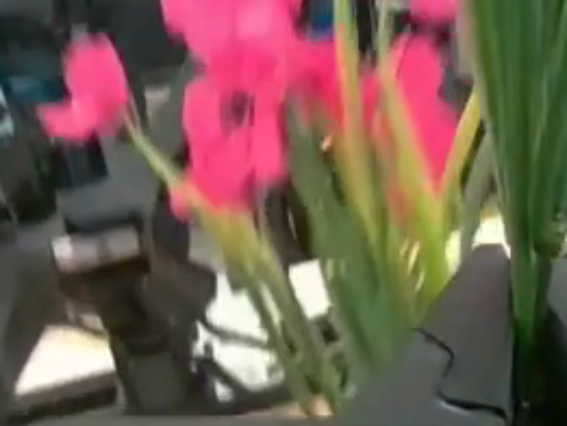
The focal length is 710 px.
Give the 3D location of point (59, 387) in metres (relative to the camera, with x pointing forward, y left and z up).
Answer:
(0.547, 0.149, -0.120)

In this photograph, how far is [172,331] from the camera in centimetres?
48.4

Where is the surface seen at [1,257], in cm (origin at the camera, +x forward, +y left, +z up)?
(30.0, 10.4, -1.6)

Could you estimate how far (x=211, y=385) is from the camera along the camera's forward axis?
0.511 m

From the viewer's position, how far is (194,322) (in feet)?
1.627

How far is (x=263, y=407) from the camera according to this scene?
1.653 feet

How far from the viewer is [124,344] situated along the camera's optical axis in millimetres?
487

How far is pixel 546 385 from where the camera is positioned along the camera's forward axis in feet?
0.258

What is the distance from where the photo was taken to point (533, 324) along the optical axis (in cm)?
8.0

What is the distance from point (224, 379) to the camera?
1.685 feet

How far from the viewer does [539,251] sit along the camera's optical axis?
0.272 ft
